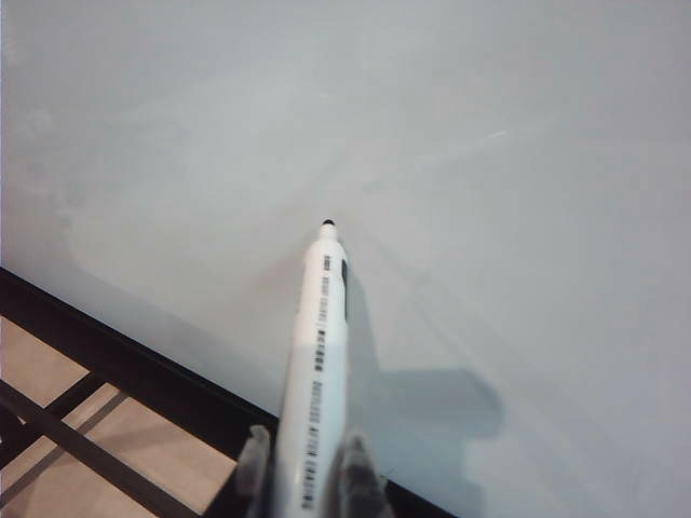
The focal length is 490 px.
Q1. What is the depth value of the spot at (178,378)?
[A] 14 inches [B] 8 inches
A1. A

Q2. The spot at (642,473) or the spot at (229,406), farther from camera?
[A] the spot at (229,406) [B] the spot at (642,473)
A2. A

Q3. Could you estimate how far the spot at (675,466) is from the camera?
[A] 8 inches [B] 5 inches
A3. A

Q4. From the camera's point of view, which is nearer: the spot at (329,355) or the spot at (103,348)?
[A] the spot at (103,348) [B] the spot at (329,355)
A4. B

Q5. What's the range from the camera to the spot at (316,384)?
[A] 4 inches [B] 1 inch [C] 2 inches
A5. A

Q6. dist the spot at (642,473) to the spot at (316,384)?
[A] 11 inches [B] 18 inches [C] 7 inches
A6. C

